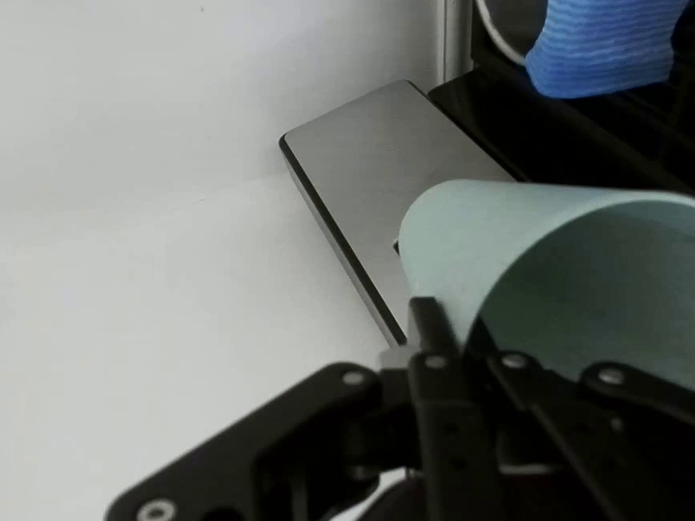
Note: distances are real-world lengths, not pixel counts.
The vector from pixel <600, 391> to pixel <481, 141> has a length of 49.3 centimetres.
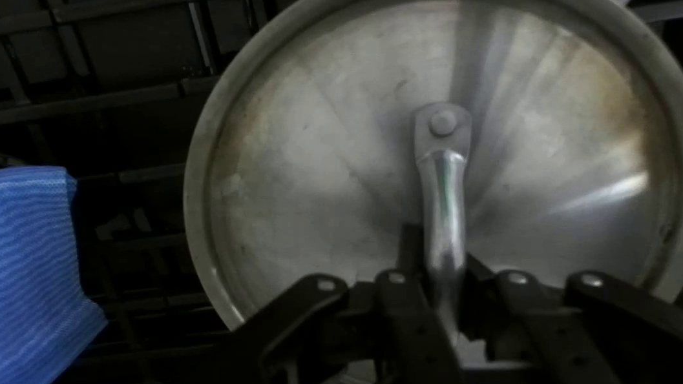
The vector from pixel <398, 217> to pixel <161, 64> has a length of 21.0 centimetres.
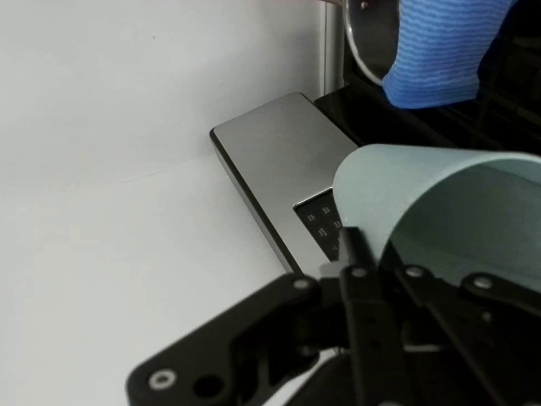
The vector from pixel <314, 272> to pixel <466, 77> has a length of 26.4 centimetres.
